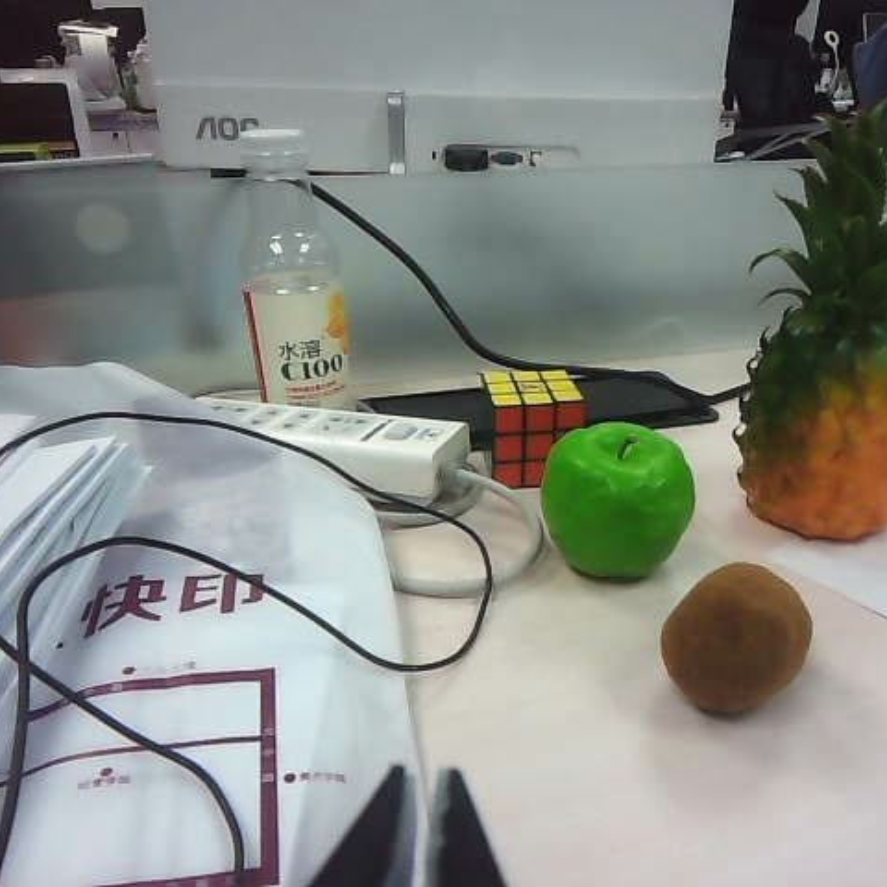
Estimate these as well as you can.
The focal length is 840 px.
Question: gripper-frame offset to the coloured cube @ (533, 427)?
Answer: right by 2.1 cm, down by 15.6 cm, forward by 38.3 cm

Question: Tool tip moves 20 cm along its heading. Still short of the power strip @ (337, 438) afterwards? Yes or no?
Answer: yes

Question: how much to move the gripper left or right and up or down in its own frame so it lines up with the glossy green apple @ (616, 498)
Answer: right by 5.8 cm, down by 13.6 cm

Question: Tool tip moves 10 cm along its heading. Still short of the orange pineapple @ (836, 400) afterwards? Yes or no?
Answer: yes

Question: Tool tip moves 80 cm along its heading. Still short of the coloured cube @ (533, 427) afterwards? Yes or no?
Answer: no

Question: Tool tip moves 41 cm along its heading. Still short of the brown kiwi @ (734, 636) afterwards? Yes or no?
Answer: no

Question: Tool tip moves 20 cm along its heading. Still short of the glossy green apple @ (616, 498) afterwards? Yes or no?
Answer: yes

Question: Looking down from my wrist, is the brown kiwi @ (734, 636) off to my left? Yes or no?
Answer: no

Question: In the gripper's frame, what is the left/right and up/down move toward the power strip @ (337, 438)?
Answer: left by 9.3 cm, down by 15.4 cm

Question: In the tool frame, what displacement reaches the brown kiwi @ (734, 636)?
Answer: right by 9.5 cm, down by 14.2 cm, forward by 18.4 cm

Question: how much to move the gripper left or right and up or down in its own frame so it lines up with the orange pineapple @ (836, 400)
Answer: right by 17.1 cm, down by 10.6 cm

